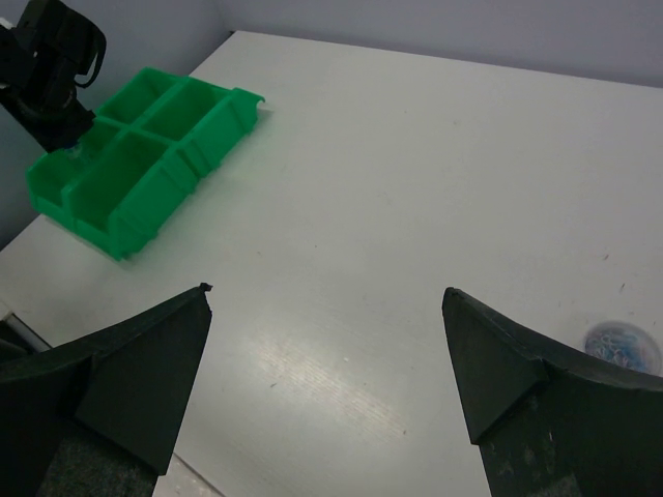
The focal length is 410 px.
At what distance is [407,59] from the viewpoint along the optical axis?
27.86 inches

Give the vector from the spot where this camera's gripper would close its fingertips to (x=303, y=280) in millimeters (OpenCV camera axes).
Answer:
(-40, 24, 354)

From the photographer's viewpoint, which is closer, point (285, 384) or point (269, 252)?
point (285, 384)

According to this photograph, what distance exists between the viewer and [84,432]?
7.8cm

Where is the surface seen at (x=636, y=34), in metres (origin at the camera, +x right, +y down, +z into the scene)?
(0.387, -0.276, 0.526)

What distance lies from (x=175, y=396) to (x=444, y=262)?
0.394 m

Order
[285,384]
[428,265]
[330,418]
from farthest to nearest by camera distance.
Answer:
1. [428,265]
2. [285,384]
3. [330,418]

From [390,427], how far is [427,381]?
0.188 feet

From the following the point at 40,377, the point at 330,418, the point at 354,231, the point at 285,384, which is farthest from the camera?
the point at 354,231

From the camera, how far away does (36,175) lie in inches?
25.16

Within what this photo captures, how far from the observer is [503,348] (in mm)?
94

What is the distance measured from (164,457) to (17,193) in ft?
2.578

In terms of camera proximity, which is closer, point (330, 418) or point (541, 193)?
point (330, 418)

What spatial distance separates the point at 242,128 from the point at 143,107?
0.227m

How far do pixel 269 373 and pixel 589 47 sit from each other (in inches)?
24.13

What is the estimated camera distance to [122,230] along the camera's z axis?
0.549 metres

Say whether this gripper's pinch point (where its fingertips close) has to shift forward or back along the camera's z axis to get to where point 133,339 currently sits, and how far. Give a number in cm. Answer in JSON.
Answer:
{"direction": "back", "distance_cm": 5.3}

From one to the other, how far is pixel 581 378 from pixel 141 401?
9.7 centimetres

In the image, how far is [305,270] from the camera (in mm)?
510

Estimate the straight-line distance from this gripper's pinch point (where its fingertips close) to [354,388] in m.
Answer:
0.298

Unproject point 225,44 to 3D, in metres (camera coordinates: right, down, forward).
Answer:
(-0.253, -0.442, 0.884)

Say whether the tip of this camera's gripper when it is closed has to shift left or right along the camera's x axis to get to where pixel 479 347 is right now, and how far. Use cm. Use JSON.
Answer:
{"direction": "right", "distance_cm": 4.4}

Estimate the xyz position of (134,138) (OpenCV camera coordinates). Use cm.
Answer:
(-32.0, -16.6, 62.5)

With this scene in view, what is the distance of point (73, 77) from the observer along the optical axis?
45.9 centimetres

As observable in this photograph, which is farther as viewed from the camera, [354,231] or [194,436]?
[354,231]

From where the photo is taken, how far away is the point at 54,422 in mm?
70

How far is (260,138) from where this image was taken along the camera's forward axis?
675mm
